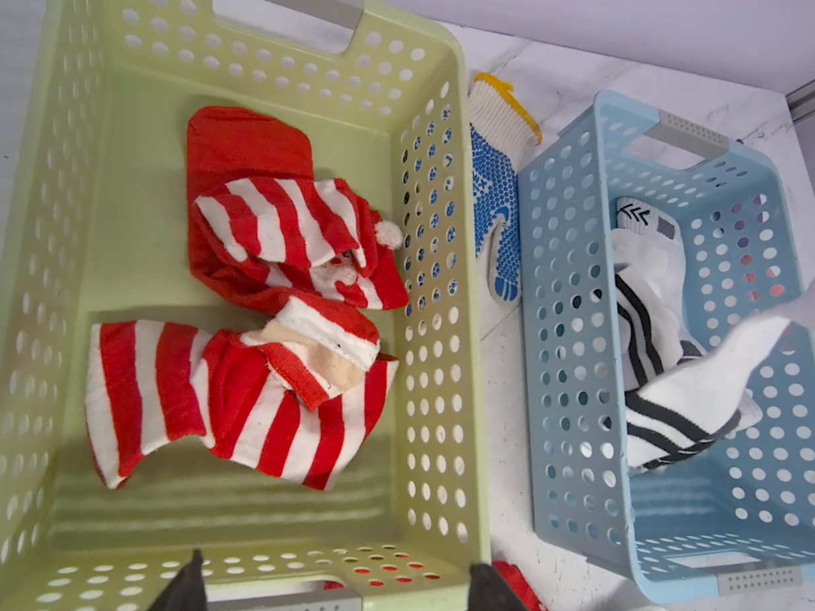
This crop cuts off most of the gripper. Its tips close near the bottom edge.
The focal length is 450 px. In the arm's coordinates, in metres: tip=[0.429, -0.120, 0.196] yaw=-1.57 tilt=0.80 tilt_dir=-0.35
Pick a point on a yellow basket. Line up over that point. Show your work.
Yellow basket: pixel (68, 553)
Spot straight below the gripper: (241, 514)
Gap right in the image ≈ -0.084 m
Gap up in the image ≈ -0.014 m
Image right, in the arm's axes = (cos(yaw), sin(yaw)) = (cos(-1.57), sin(-1.57)) = (0.001, -1.000)
Image up, in the arm's axes = (-sin(yaw), cos(yaw)) = (1.000, 0.001)
Move = gap right × image right + gap up × image up = -0.084 × (0.001, -1.000) + (-0.014) × (1.000, 0.001) = (-0.014, 0.084) m
Goal = tip + move = (0.429, -0.120) + (-0.014, 0.084) = (0.415, -0.036) m
Length of the move = √((-0.014)² + 0.084²) = 0.085 m
Lined up to begin with (within 0.02 m)? 0.085 ≥ 0.02, so no
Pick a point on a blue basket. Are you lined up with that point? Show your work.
Blue basket: pixel (728, 523)
Spot straight below the gripper: (241, 514)
Gap right in the image ≈ 0.392 m
Gap up in the image ≈ -0.016 m
Image right, in the arm's axes = (cos(yaw), sin(yaw)) = (cos(-1.57), sin(-1.57)) = (0.001, -1.000)
Image up, in the arm's axes = (-sin(yaw), cos(yaw)) = (1.000, 0.001)
Move = gap right × image right + gap up × image up = 0.392 × (0.001, -1.000) + (-0.016) × (1.000, 0.001) = (-0.016, -0.392) m
Goal = tip + move = (0.429, -0.120) + (-0.016, -0.392) = (0.413, -0.512) m
Length of the move = √((-0.016)² + (-0.392)²) = 0.392 m
Lined up (within 0.02 m)? 0.392 ≥ 0.02, so no
